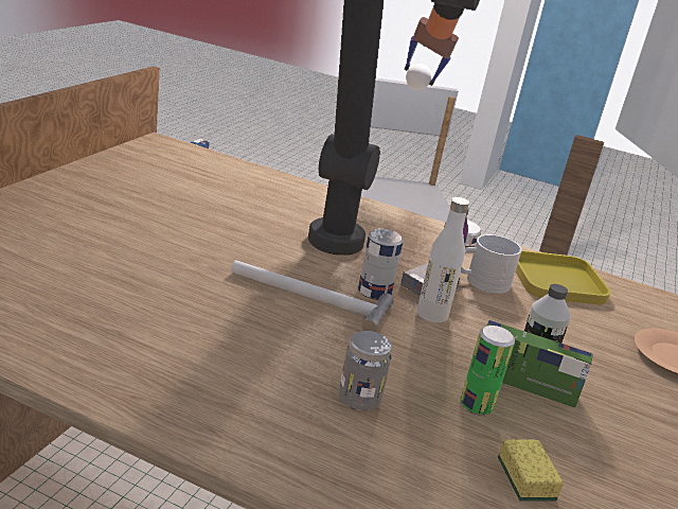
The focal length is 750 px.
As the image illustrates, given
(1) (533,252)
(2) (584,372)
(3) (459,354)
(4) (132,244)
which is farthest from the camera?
(1) (533,252)

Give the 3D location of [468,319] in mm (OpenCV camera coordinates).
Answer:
(243, 122, 1403)

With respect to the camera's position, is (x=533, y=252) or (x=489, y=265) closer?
(x=489, y=265)

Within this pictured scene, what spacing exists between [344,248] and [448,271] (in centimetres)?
28.9

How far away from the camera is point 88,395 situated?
1.046m

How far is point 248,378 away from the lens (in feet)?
3.736

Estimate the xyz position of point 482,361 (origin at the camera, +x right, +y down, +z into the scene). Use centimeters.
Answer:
(21.2, 15.7, 110.6)

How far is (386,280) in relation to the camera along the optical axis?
139.3cm

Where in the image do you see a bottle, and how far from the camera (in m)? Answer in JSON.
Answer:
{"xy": [444, 266], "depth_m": 1.323}

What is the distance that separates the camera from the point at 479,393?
112.7cm

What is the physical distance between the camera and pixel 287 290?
138.3 cm

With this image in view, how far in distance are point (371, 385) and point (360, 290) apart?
0.357 metres

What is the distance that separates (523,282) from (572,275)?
0.486 feet

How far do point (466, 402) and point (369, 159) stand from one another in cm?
54.1

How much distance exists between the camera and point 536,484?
3.229 feet

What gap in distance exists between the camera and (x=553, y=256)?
5.504 ft

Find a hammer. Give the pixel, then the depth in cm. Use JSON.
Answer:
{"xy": [320, 294], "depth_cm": 136.1}

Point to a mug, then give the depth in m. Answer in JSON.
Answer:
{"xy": [493, 265], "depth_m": 1.489}

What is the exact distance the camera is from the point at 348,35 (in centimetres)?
132.0

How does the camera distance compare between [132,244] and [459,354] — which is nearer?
[459,354]
